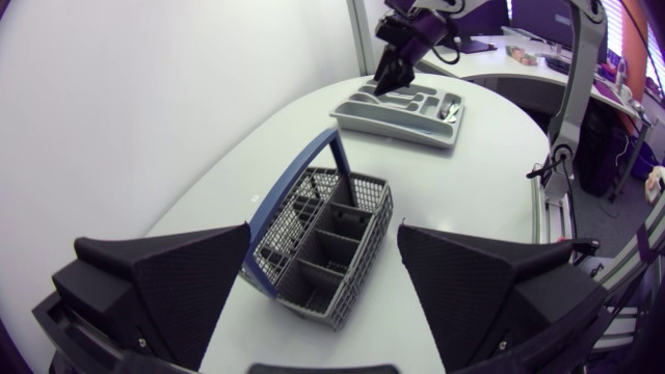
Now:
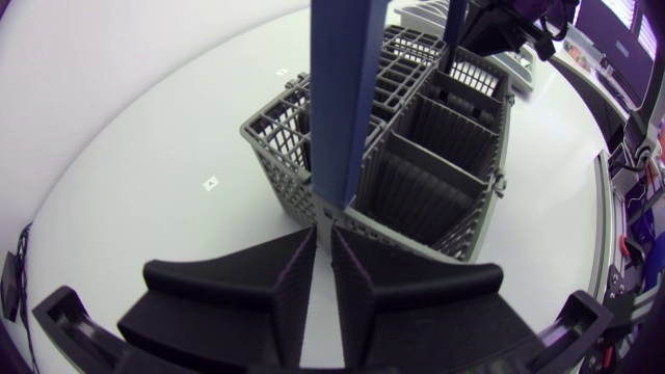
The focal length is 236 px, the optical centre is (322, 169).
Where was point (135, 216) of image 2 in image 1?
hidden
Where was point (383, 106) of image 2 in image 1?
[291, 248]
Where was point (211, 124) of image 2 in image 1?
hidden
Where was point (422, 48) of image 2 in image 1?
[324, 186]
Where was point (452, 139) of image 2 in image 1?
[341, 247]
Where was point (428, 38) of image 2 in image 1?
[329, 174]
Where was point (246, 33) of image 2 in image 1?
[224, 159]
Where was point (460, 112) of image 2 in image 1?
[354, 222]
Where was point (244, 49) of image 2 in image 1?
[225, 177]
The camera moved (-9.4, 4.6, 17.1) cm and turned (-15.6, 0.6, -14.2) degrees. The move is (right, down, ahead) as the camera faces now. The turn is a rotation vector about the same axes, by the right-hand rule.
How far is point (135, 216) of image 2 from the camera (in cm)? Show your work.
In image 1: hidden, so can't triangulate
Depth by eye ≈ 23.6 cm
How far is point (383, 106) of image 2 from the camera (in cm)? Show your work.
In image 1: (291, 248)
Lens distortion: small
Corrected for the turn = (291, 248) rotated by (15.6, -0.6, 14.2) degrees = (280, 172)
Disparity in x = 280 - 383 = -103 px
Pixels from centre = 280 - 322 = -42 px
Depth = (focal length · move right - pixels from centre · move ahead) / disparity = (236 · (-9.4) - (-42) · 17.1) / (-103) = (-2218.4 - (-718.2)) / (-103) = -1500.2 / (-103) = 14.6 cm
